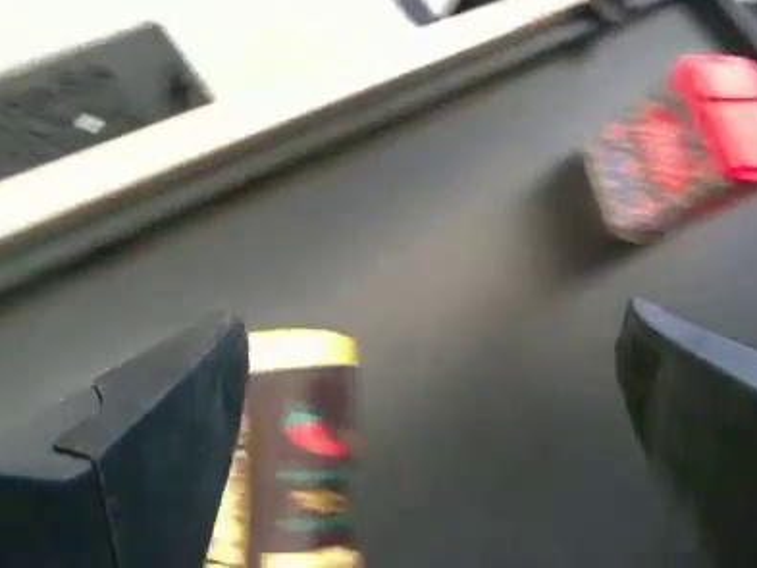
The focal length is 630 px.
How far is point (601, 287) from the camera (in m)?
0.31
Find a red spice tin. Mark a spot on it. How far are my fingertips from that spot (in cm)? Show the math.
Where the fingertips would meet: at (430, 338), depth ~ 11.0 cm
Red spice tin: at (704, 145), depth ~ 28.2 cm
Forward = object depth - fingertip depth = 28.2 - 11.0 = 17.2 cm
Right of the fingertips ~ 14.0 cm
Down from the fingertips ~ -5.7 cm
Straight-line distance = sqrt(forward**2 + right**2 + down**2) = sqrt(17.2**2 + 14.0**2 + (-5.7)**2) = 22.9 cm
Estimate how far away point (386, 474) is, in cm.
24.5
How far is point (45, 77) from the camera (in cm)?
54.2
